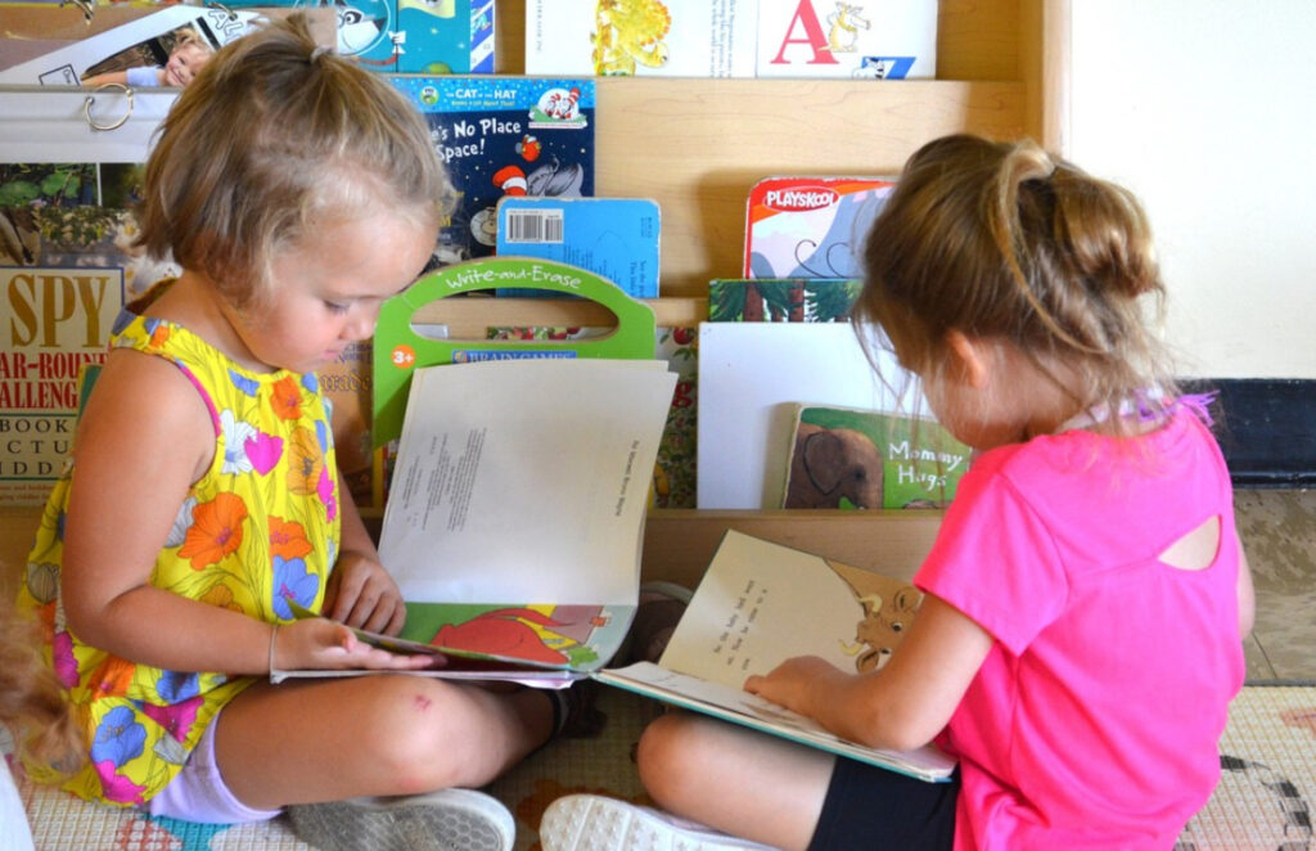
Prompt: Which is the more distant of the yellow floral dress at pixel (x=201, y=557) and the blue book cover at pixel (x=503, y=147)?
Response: The blue book cover

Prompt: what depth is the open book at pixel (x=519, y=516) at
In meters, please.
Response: About 1.488 m

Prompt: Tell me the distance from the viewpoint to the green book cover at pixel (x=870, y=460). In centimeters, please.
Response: About 160.1 cm

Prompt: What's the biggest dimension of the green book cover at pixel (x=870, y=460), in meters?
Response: About 0.143 m

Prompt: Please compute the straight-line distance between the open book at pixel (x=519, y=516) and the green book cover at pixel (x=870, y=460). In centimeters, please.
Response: About 29.9 cm

